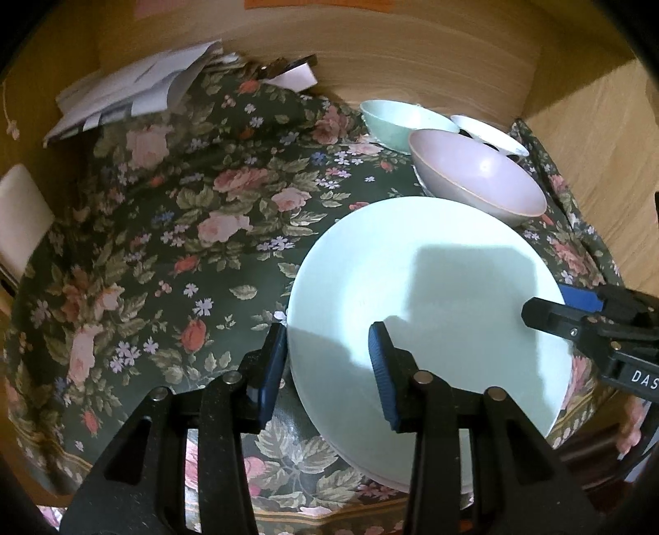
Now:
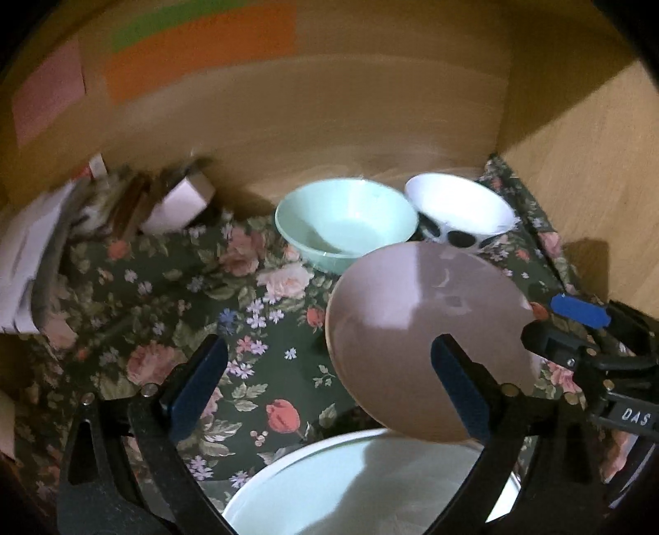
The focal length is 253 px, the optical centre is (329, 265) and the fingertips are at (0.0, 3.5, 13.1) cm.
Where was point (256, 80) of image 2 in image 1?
[360, 20]
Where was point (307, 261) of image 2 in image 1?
[377, 143]
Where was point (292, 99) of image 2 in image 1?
[383, 39]
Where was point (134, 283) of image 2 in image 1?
[250, 115]
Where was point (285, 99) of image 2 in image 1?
[378, 38]
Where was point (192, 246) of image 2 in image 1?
[301, 104]
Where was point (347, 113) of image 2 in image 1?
[418, 59]
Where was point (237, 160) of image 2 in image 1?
[333, 69]
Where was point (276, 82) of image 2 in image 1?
[374, 25]
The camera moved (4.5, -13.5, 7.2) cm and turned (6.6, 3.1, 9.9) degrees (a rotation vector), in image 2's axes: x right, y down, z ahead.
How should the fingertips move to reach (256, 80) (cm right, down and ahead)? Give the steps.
In image 1: (360, 20)
Lens distortion: too large to triangulate
Depth: about 19.5 cm
Right of the camera: about -7.3 cm
Down from the camera: about -18.6 cm
Offset = (right, down, depth) - fingertips = (-7.3, -18.6, 19.5) - (0.0, 3.5, 13.1) = (-7.3, -22.1, 6.4) cm
Would the fingertips close on that exact spot? no
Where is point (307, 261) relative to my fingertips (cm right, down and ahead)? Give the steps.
In image 1: (377, 143)
Lens distortion: too large to triangulate
Depth: about 24.6 cm
Right of the camera = (x - centre x) * depth / focal length = (307 - 329) * 24.6 / 253 = -2.1 cm
Down from the camera = (y - centre y) * depth / focal length = (261 - 265) * 24.6 / 253 = -0.4 cm
Offset = (right, down, depth) - fingertips = (-2.1, -0.4, 24.6) - (0.0, 3.5, 13.1) = (-2.1, -3.9, 11.5) cm
Would the fingertips close on that exact spot? no
